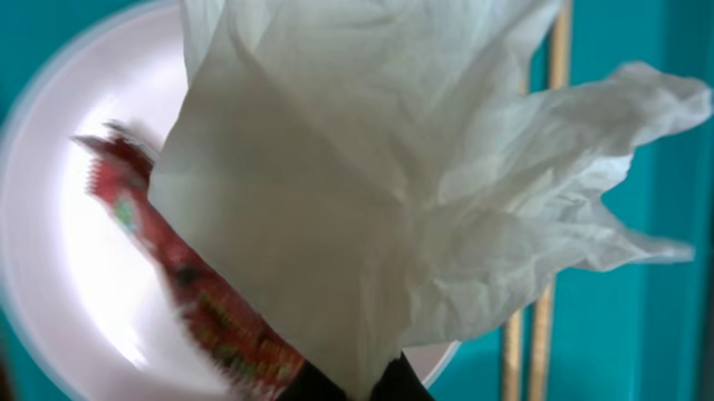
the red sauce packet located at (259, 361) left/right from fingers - left by 1.5 inches
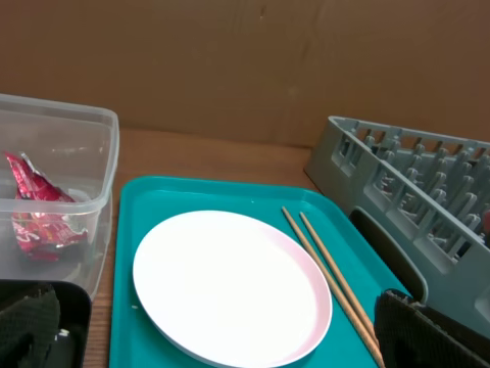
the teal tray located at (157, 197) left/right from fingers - left by 3.0 inches
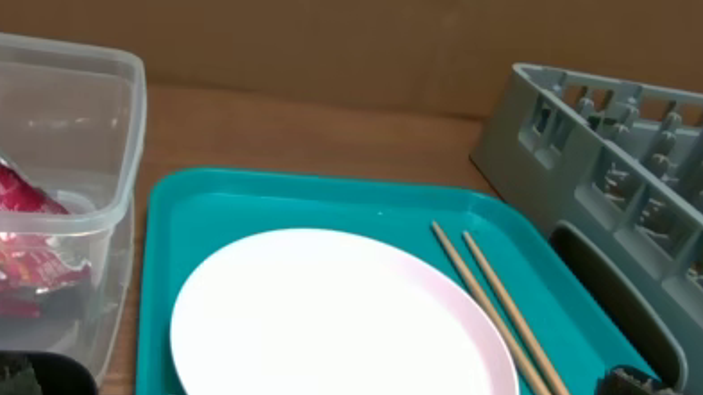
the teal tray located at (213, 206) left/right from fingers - left by 3.0 inches
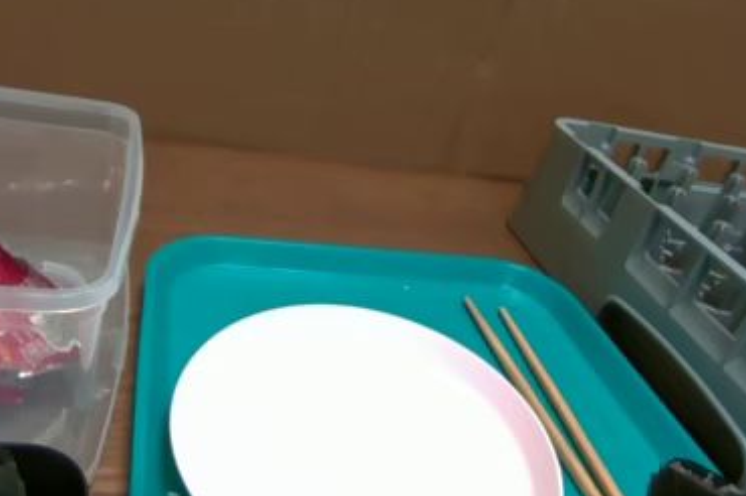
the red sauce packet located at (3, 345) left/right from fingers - left by 4.5 inches
